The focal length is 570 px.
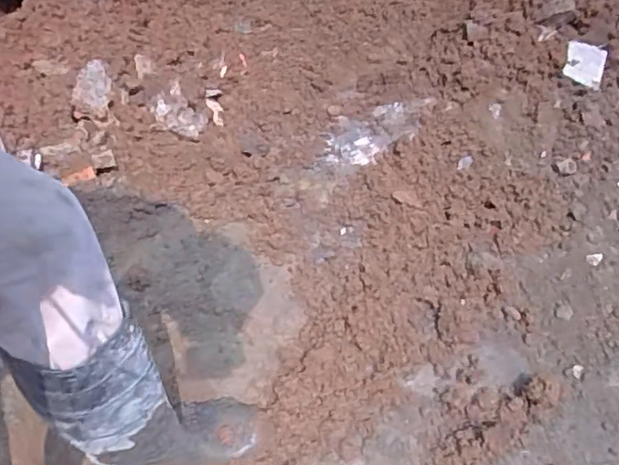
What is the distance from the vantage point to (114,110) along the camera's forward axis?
1.262m

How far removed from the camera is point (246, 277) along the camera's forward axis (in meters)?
1.129

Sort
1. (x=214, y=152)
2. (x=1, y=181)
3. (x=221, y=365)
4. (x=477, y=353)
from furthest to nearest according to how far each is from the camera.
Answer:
(x=214, y=152), (x=477, y=353), (x=221, y=365), (x=1, y=181)

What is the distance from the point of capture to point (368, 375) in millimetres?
1021

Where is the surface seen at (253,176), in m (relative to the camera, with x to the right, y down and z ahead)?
(-0.124, -0.126, 1.281)

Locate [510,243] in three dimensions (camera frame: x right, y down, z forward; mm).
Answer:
(459, 24, 1293)

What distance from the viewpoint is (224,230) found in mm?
1182

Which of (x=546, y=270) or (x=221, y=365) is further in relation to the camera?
(x=546, y=270)

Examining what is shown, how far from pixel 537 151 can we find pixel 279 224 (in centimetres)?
66.7

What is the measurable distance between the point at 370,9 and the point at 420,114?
50.3 centimetres

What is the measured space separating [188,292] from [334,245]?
0.322m

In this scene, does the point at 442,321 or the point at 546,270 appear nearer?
the point at 442,321

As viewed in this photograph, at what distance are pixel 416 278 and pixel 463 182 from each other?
0.974 feet

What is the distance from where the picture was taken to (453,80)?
4.630ft

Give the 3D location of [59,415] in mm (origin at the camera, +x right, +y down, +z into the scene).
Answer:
(-284, 208, 659)

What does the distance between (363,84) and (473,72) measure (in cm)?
29.1

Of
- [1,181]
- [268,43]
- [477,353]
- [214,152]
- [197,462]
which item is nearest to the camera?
[1,181]

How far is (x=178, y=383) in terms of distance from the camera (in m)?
0.993

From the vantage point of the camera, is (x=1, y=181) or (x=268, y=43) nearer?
(x=1, y=181)

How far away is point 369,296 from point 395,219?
9.10 inches

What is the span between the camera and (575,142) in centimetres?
135.5

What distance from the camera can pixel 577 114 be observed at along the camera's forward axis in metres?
1.353

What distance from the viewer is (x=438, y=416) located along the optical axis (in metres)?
1.007
